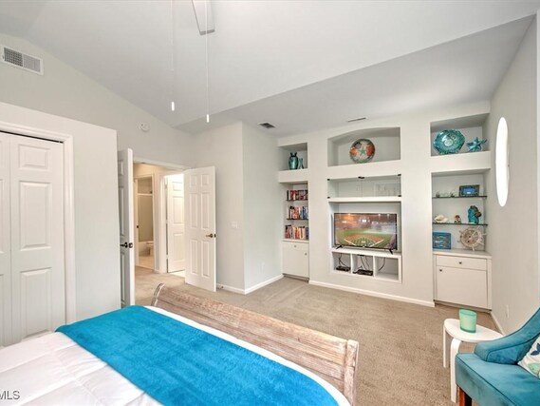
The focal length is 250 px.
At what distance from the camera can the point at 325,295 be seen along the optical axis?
12.3 ft

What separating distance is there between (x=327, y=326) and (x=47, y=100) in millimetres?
4070

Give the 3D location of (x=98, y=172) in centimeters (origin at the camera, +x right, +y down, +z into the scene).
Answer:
(-181, -32, 252)

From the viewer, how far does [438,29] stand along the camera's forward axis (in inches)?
79.0

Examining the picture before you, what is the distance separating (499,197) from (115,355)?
3705mm

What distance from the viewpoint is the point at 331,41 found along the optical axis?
2253 millimetres

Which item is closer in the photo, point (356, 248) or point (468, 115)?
point (468, 115)

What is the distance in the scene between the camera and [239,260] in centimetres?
387

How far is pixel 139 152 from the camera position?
3634mm

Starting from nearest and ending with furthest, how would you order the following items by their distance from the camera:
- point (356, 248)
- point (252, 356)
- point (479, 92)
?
point (252, 356) → point (479, 92) → point (356, 248)

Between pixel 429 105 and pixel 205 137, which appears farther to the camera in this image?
pixel 205 137

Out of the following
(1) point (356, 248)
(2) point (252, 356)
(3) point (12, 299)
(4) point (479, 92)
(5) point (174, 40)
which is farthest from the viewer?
(1) point (356, 248)

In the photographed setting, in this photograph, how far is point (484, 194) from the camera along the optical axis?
137 inches

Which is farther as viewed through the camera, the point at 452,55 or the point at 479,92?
the point at 479,92

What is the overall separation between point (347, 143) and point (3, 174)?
14.7 feet

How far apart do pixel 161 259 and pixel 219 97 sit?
341 centimetres

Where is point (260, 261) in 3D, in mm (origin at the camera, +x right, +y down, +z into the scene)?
(-173, 980, 4137)

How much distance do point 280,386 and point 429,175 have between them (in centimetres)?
341

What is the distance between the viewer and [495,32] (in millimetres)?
1980

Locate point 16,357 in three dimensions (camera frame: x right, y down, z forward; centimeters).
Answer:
(-121, 73, 112)

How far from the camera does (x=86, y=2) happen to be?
7.08 feet

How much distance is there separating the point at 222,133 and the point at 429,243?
339 cm

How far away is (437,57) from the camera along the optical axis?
2.28 meters
